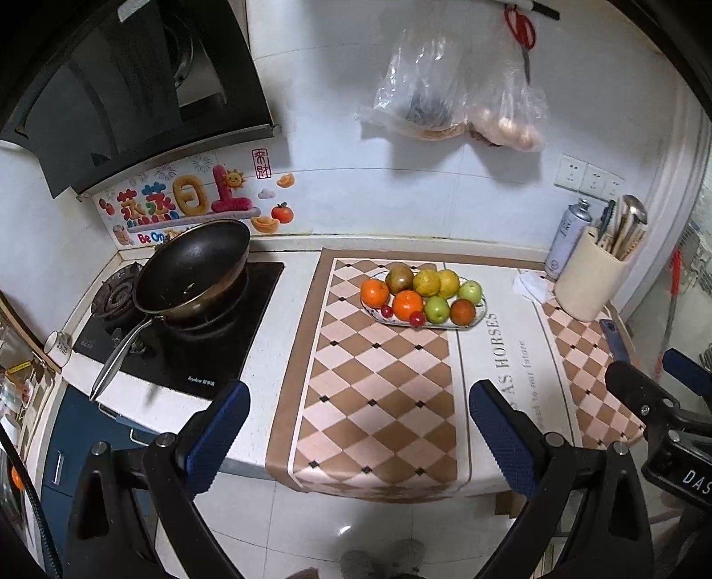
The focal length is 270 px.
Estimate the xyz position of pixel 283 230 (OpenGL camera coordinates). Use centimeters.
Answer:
(-20.8, 20.0, -72.8)

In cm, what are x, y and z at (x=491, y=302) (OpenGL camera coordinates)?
(31.7, 0.0, -59.7)

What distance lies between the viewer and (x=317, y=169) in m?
0.587

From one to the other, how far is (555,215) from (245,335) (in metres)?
0.848

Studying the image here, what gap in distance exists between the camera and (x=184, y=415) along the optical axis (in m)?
0.425

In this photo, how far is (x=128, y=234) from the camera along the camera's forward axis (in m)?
0.747

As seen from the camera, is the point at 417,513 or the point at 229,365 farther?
the point at 417,513

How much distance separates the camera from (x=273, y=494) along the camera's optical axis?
92.7 centimetres

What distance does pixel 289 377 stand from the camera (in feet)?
1.604

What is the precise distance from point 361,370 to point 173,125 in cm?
54.9

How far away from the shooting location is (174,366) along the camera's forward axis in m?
0.496

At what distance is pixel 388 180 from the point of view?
0.597m

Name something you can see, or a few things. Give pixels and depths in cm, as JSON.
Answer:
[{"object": "stove", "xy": [187, 352], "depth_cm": 52.2}, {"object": "black wok", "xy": [194, 267], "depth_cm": 61.5}]

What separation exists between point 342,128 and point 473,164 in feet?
1.005

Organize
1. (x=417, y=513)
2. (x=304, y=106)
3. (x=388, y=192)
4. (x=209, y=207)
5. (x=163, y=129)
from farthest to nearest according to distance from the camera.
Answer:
(x=417, y=513), (x=209, y=207), (x=388, y=192), (x=304, y=106), (x=163, y=129)

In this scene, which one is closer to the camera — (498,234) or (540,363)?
(540,363)

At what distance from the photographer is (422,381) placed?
47.3cm

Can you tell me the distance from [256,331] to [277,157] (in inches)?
16.04
